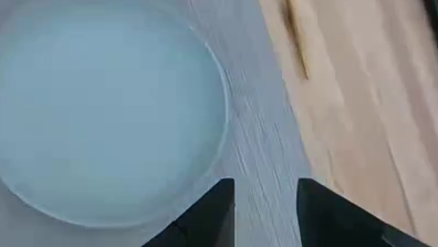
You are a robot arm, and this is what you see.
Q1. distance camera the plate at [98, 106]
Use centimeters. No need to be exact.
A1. 30 cm

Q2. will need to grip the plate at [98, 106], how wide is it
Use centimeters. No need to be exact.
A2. 19 cm

